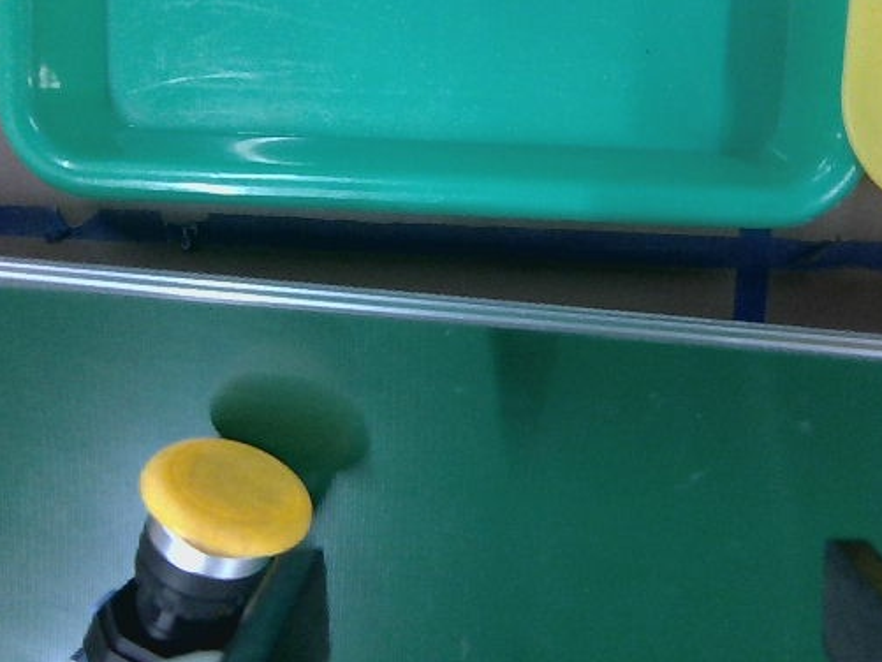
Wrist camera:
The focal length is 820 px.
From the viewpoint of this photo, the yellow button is 19 centimetres away.
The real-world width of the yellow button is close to 4 centimetres.
